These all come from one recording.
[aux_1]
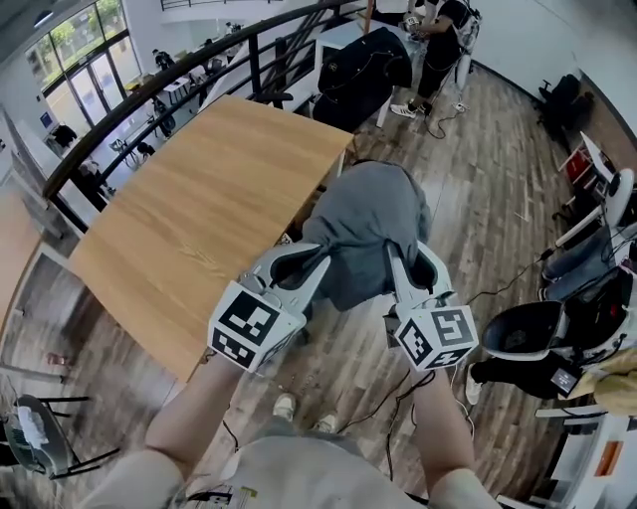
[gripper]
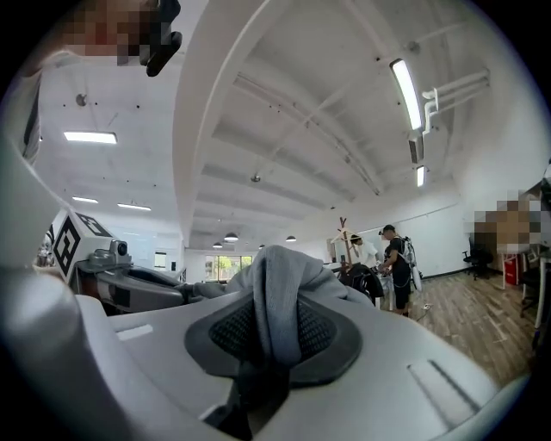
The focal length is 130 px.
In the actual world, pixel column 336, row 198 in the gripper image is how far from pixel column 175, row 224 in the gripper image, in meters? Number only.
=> 7.25
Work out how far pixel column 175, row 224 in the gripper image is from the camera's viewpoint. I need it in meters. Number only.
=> 5.09
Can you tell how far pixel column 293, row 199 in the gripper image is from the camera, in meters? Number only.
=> 4.84
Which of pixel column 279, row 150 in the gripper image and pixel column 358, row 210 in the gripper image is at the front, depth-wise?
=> pixel column 279, row 150 in the gripper image
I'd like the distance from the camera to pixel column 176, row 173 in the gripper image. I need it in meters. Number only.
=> 1.18
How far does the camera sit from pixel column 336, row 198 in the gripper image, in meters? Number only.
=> 5.22
